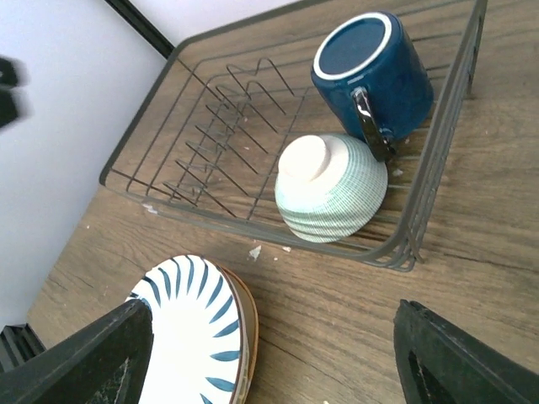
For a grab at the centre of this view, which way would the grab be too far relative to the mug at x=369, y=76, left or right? Left
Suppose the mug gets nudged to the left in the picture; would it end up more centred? Yes
